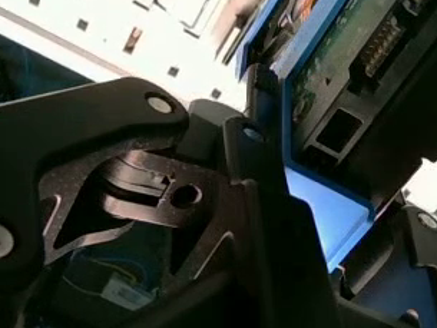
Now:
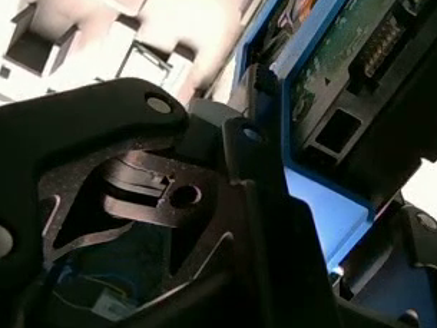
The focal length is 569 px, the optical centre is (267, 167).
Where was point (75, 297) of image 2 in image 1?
[84, 281]
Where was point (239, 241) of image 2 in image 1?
on the gripper
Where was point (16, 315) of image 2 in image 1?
on the gripper
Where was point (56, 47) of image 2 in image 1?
out of view
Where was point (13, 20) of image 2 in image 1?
out of view
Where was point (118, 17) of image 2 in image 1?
out of view
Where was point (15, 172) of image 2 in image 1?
on the gripper
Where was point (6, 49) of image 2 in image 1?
out of view
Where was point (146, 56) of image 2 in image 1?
out of view
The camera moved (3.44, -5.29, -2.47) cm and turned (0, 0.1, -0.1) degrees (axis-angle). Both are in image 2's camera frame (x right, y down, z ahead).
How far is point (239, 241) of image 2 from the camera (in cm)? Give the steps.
In image 1: it moves with the camera, so can't triangulate
Depth ≈ 9.0 cm
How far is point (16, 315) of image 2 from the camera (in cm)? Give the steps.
In image 1: it moves with the camera, so can't triangulate
Depth ≈ 6.9 cm
